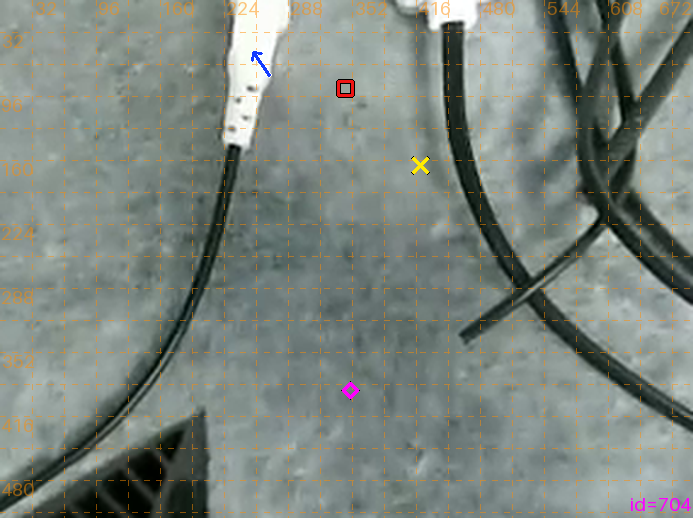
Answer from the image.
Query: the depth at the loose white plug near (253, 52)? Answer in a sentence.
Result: The camera sees the loose white plug near (253, 52) at a depth of 0.265 meters.
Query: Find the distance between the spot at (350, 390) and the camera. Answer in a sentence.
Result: Looking through the camera, the spot at (350, 390) is about 0.260 meters away.
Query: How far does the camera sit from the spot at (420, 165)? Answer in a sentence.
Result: The camera sees the spot at (420, 165) at a depth of 0.273 meters.
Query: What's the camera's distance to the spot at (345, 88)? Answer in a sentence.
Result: Judging by eye, the spot at (345, 88) is 0.278 meters from the camera.
